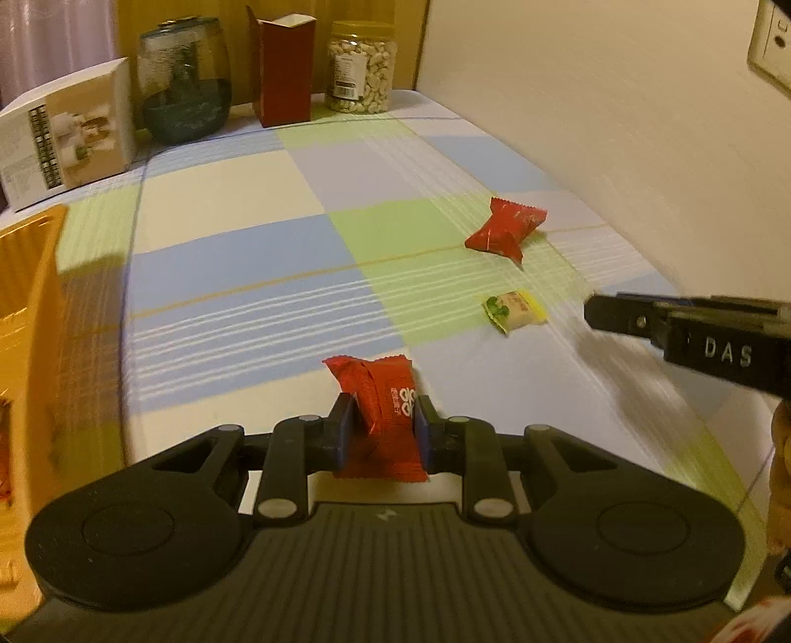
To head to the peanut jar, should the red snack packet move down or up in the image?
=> up
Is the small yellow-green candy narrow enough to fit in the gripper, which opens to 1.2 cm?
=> No.
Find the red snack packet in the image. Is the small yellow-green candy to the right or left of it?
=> right
